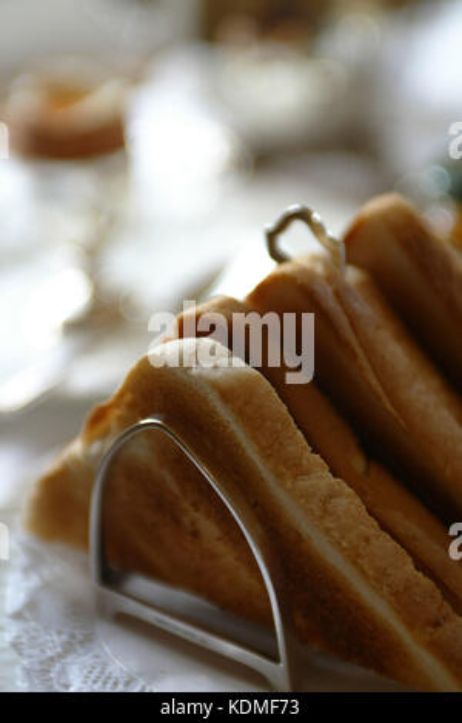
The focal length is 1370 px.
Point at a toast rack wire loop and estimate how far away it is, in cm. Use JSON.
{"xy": [160, 617], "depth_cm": 33.6}
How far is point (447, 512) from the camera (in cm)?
33.0
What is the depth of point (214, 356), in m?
0.32
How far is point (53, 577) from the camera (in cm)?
35.5
